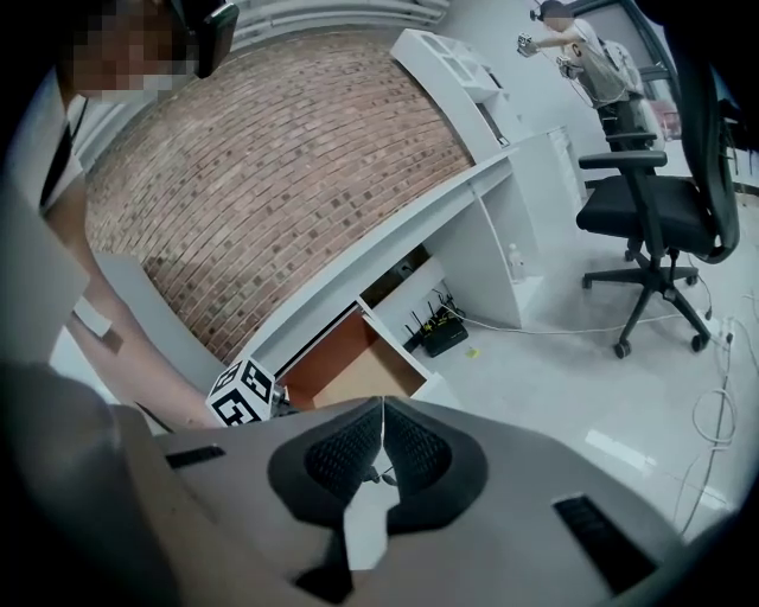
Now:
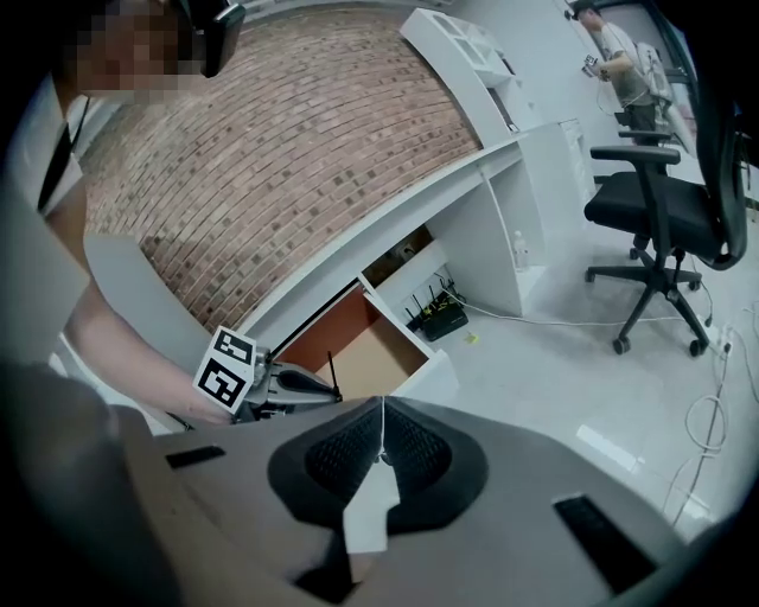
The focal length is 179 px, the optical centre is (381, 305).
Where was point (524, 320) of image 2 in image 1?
[524, 331]
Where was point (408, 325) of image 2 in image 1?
[408, 343]
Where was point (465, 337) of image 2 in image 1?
[466, 351]
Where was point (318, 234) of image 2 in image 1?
[317, 255]
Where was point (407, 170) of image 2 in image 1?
[402, 189]
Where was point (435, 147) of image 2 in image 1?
[429, 166]
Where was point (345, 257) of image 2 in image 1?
[344, 279]
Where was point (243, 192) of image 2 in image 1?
[244, 215]
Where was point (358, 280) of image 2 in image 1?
[357, 303]
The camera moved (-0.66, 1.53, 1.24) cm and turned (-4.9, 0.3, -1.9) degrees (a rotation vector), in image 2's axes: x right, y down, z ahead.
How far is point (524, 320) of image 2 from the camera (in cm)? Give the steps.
Same point in image 1: (524, 331)
Lens distortion: too large to triangulate
Depth: about 74.2 cm
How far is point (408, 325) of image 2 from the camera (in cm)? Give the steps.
Same point in image 1: (408, 343)
Lens distortion: small
Without the rotation = (408, 343) rotated by (4.9, -0.3, 1.9) degrees = (406, 328)
Shift in y = 328 - 325 = 3 px, too small to triangulate
Depth: about 112.5 cm
